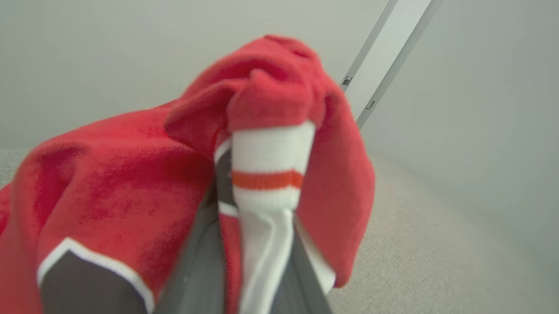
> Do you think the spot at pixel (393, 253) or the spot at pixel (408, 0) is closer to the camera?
The spot at pixel (393, 253).
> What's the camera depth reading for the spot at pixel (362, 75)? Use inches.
38.6 inches.
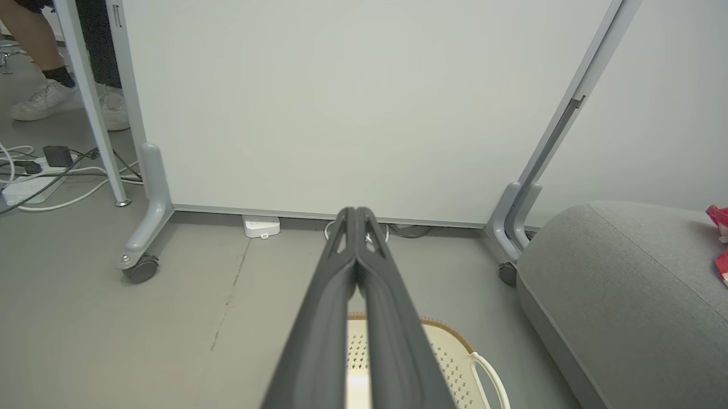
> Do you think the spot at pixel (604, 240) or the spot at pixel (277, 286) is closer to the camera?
The spot at pixel (604, 240).
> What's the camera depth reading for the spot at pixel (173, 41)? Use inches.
20.4 inches.
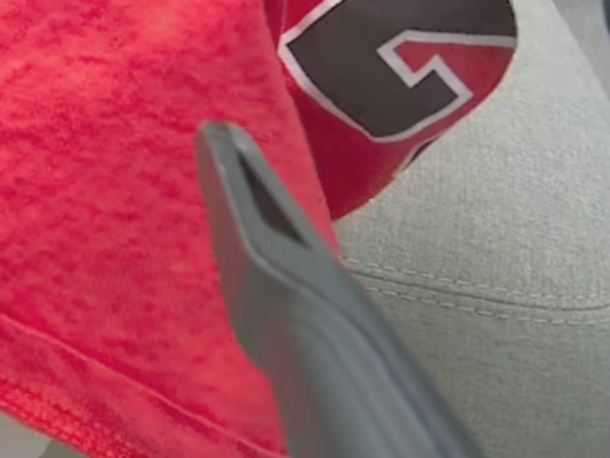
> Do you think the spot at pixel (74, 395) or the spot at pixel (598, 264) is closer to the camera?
The spot at pixel (74, 395).
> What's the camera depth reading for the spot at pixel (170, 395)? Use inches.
6.0 inches.
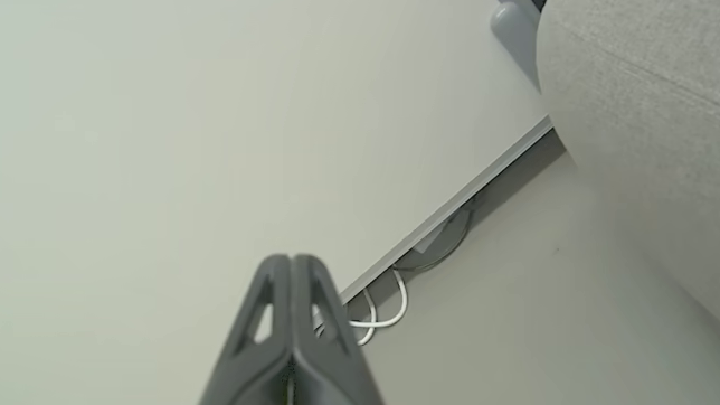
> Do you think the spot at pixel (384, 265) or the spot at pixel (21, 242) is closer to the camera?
The spot at pixel (21, 242).
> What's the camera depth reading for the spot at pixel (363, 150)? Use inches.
28.4 inches.
